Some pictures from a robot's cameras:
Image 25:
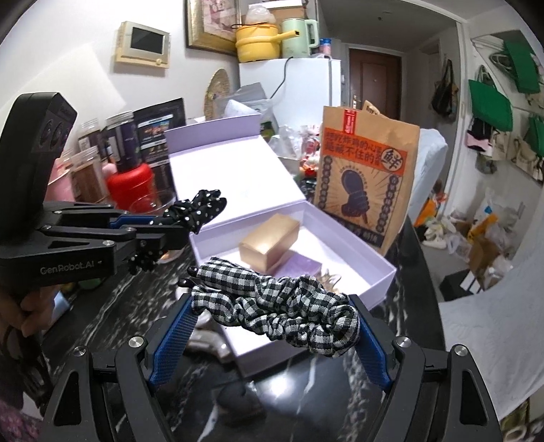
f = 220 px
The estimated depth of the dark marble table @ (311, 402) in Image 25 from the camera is 6.5 inches.
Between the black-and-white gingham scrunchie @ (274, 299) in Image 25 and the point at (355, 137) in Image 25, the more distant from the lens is the point at (355, 137) in Image 25.
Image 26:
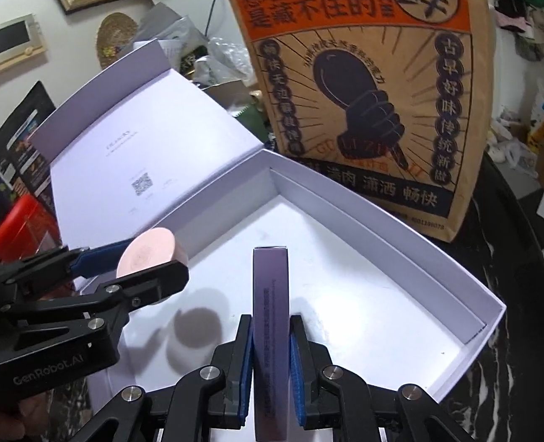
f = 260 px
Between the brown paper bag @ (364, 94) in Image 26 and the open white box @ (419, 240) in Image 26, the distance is 3.6 inches.
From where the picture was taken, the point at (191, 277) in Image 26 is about 8.8 inches away.
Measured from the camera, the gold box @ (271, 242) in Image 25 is 11.7 inches away.
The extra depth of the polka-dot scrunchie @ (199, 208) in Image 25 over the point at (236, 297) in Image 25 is 2.4 inches.
